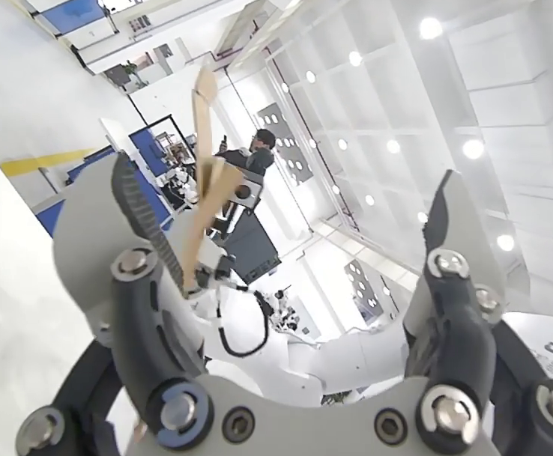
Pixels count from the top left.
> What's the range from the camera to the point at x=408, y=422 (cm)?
6.2 centimeters
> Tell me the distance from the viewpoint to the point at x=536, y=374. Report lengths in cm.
7.8 centimeters
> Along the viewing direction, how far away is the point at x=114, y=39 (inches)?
219.4 inches
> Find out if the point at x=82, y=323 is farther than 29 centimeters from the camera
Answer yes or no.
yes
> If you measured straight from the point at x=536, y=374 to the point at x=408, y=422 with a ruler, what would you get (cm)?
3.9 centimeters
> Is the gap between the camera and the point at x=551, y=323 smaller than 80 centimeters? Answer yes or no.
yes
